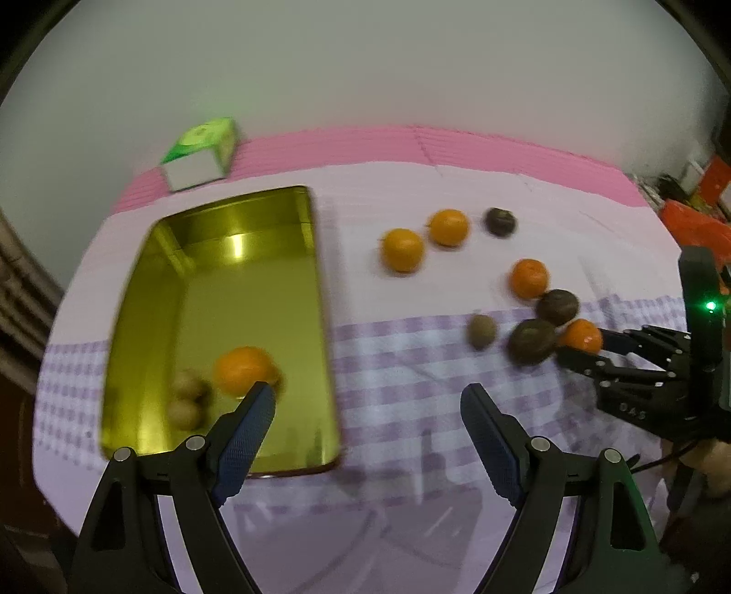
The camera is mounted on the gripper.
camera-to-pixel (376, 196) minus camera-to-tin seen at (215, 256) in centimetres?
Answer:
5.3
Find the real distance, not the image one, between pixel (574, 418) and pixel (414, 241). Report lengths in centimetres.
Answer:
20.6
How far back from the lens is pixel (392, 413) in centimetres?
Answer:
18.2
